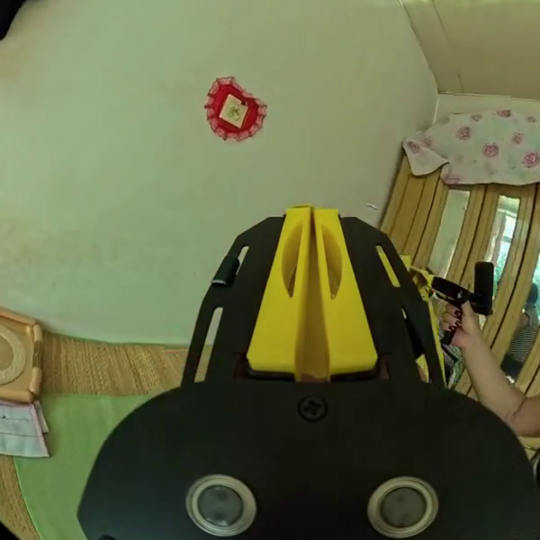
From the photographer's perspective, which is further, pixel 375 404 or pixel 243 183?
pixel 243 183

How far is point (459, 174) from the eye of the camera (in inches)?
49.93

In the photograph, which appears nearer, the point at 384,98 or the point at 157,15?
the point at 157,15

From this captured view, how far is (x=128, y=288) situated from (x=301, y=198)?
0.803 m

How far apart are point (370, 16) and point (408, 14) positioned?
2.126 feet

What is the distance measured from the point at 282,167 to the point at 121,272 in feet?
2.390

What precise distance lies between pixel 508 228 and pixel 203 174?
1658mm

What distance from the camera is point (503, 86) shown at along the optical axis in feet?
3.879

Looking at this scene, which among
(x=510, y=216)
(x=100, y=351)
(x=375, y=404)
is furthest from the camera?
(x=510, y=216)

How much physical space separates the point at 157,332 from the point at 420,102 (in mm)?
2289

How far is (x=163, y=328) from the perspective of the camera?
3.120ft

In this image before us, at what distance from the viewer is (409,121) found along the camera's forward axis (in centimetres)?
143.7

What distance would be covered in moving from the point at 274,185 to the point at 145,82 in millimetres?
624

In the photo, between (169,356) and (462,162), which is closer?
(169,356)

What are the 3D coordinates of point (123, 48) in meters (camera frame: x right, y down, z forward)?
(-0.465, -0.595, 0.489)

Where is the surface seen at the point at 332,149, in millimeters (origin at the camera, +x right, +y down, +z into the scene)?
(297, -579, 1119)

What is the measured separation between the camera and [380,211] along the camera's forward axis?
1.563m

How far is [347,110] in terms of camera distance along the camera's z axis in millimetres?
1080

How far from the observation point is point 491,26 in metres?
0.735

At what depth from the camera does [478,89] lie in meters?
1.403

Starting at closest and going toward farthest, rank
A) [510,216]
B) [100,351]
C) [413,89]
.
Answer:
1. [100,351]
2. [510,216]
3. [413,89]

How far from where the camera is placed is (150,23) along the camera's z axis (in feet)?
1.595

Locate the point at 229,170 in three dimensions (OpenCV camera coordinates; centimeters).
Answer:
(-15.3, -35.0, 87.1)
